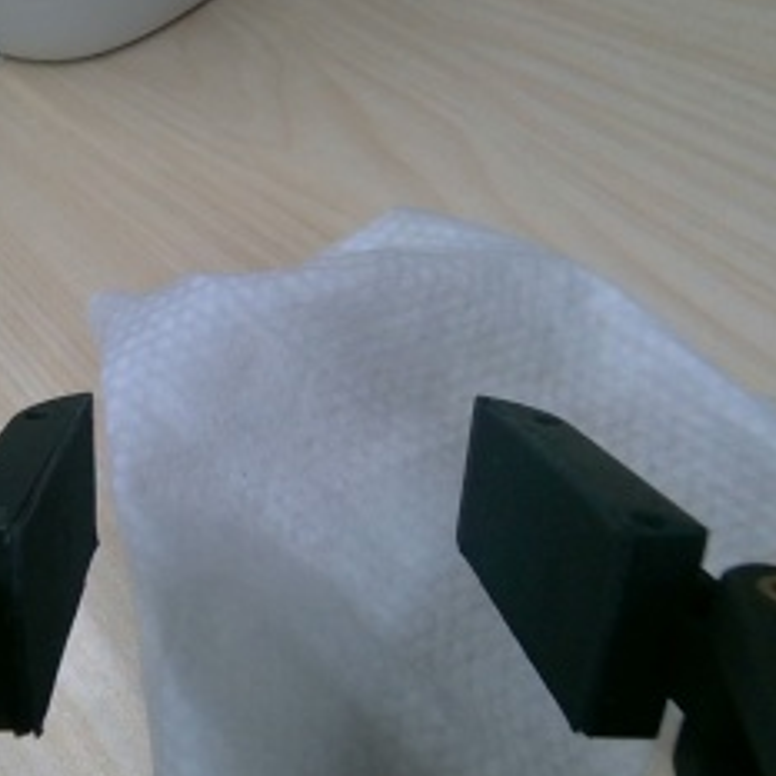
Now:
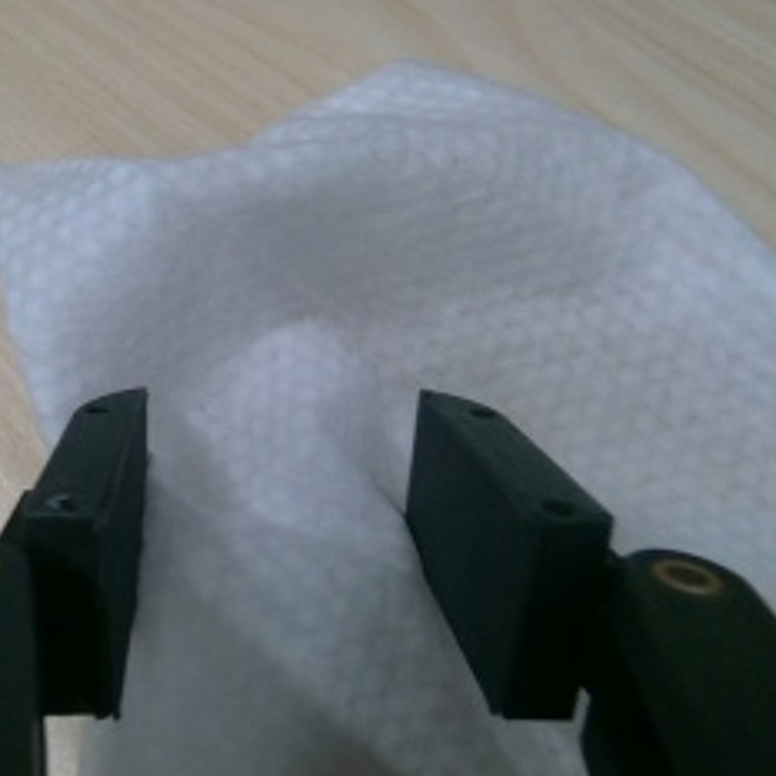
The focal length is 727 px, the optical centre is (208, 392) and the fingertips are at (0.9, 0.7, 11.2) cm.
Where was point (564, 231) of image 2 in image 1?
[528, 330]
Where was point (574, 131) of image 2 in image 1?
[526, 257]
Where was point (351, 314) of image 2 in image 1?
[375, 402]
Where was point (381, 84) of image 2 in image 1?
[382, 229]
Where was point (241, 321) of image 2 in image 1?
[287, 405]
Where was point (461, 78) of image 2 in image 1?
[442, 220]
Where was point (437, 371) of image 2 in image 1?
[451, 446]
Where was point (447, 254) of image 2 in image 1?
[444, 350]
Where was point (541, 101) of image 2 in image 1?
[502, 236]
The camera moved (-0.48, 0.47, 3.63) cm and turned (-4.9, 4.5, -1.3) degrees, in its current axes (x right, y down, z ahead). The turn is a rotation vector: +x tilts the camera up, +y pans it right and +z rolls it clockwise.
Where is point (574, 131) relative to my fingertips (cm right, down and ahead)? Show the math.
Match in image 1: (526, 257)
Lens distortion: small
With the camera's turn undone = (526, 257) rotated by (4.9, -4.5, 1.3) degrees = (469, 203)
Disparity in x = 469 − 574 = -105 px
Pixels from centre = 469 − 208 = 261 px
Depth = (focal length × move right − pixels from centre × move ahead) / disparity = (727 × (-0.48) − 261 × 3.63) / (-105) = (-348.96 − 947.43) / (-105) = -1296.39 / (-105) = 12.3 cm
Right of the camera = (x − centre x) × depth / focal length = (574 − 208) × 12.3 / 727 = 6.2 cm
Down from the camera = (y − centre y) × depth / focal length = (131 − 392) × 12.3 / 727 = -4.4 cm
From the fingertips = (right, down, depth) − fingertips = (6.2, -4.4, 12.3) − (0.9, 0.7, 11.2) = (5.3, -5.1, 1.1) cm
Is that point where the fingertips would close? no
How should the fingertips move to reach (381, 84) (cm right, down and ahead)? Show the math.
Match in image 1: (382, 229)
Lens distortion: small
With the camera's turn undone = (382, 229) rotated by (4.9, -4.5, 1.3) degrees = (330, 169)
Disparity in y = 169 − 84 = 85 px
Pixels from centre = 169 − 392 = -223 px
Depth = (focal length × move down − pixels from centre × move ahead) / disparity = (727 × 0.47 − (-223) × 3.63) / 85 = (341.69 − (-809.49)) / 85 = 1151.18 / 85 = 13.5 cm
Right of the camera = (x − centre x) × depth / focal length = (381 − 208) × 13.5 / 727 = 3.2 cm
Down from the camera = (y − centre y) × depth / focal length = (84 − 392) × 13.5 / 727 = -5.7 cm
From the fingertips = (right, down, depth) − fingertips = (3.2, -5.7, 13.5) − (0.9, 0.7, 11.2) = (2.3, -6.4, 2.3) cm
Is that point where the fingertips would close? no
